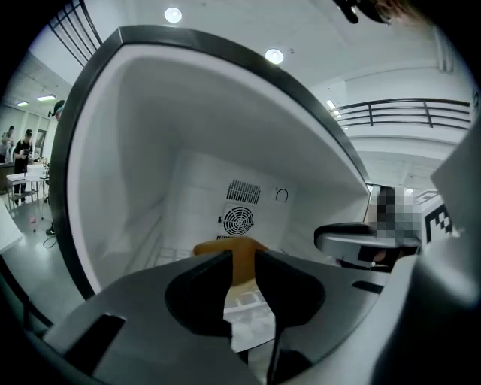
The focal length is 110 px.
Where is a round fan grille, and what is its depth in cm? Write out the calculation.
Pixel: (239, 219)
Opposite edges: (227, 232), (249, 209)
Span in the image = √((249 − 227)² + (232 − 209)²) = 32 px
Physical span ≈ 7.9 cm
Depth = focal length × physical span / span in the image = 110 × 7.9 / 32 = 27.2 cm
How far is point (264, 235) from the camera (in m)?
0.33
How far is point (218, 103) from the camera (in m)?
0.06
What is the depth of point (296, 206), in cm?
33.2
